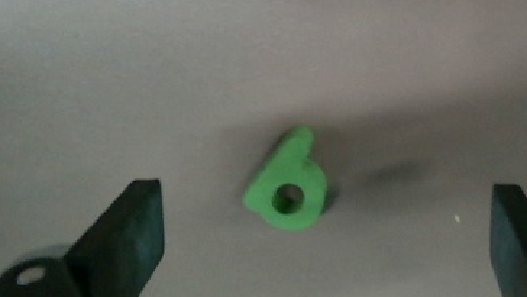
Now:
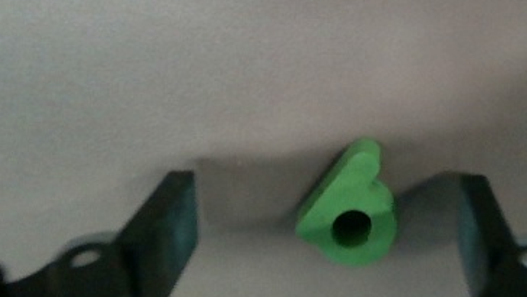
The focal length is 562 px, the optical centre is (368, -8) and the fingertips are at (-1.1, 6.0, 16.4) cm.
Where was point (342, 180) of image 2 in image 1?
[279, 159]
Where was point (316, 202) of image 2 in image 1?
[259, 176]
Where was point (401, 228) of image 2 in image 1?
[332, 200]
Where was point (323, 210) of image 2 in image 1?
[265, 183]
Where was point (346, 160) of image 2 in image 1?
[284, 142]
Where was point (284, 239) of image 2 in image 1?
[235, 207]
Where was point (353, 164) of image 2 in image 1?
[289, 146]
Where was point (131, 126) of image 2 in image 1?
[115, 113]
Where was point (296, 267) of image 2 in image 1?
[244, 231]
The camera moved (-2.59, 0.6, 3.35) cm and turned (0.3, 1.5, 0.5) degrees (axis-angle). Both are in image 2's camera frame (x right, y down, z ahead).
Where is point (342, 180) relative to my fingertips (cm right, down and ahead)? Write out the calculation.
Same point in image 1: (279, 159)
Lens distortion: small
With the camera's turn undone = (279, 159) rotated by (-0.3, -1.5, -0.5) degrees = (265, 164)
Parallax in x = 265 − 342 = -77 px
Pixels from centre = 265 − 368 = -103 px
Depth = (focal length × move right − pixels from centre × move ahead) ÷ parallax = (562 × (-2.59) − (-103) × 3.35) ÷ (-77) = (-1455.58 − (-345.05)) ÷ (-77) = -1110.53 ÷ (-77) = 14.4 cm
Right of the camera = (x − centre x) × depth ÷ focal length = (342 − 368) × 14.4 ÷ 562 = -0.7 cm
Down from the camera = (y − centre y) × depth ÷ focal length = (180 − (-8)) × 14.4 ÷ 562 = 4.8 cm
From the fingertips = (right, down, depth) − fingertips = (-0.7, 4.8, 14.4) − (-1.1, 6.0, 16.4) = (0.4, -1.2, -2.0) cm
Between the fingers? maybe
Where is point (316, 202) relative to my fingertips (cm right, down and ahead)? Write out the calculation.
Same point in image 1: (259, 176)
Lens distortion: small
With the camera's turn undone = (259, 176) rotated by (-0.3, -1.5, -0.5) degrees = (245, 181)
Parallax in x = 245 − 316 = -71 px
Pixels from centre = 245 − 368 = -123 px
Depth = (focal length × move right − pixels from centre × move ahead) ÷ parallax = (562 × (-2.59) − (-123) × 3.35) ÷ (-71) = (-1455.58 − (-412.05)) ÷ (-71) = -1043.53 ÷ (-71) = 14.7 cm
Right of the camera = (x − centre x) × depth ÷ focal length = (316 − 368) × 14.7 ÷ 562 = -1.4 cm
Down from the camera = (y − centre y) × depth ÷ focal length = (202 − (-8)) × 14.7 ÷ 562 = 5.5 cm
From the fingertips = (right, down, depth) − fingertips = (-1.4, 5.5, 14.7) − (-1.1, 6.0, 16.4) = (-0.3, -0.5, -1.7) cm
Between the fingers? yes
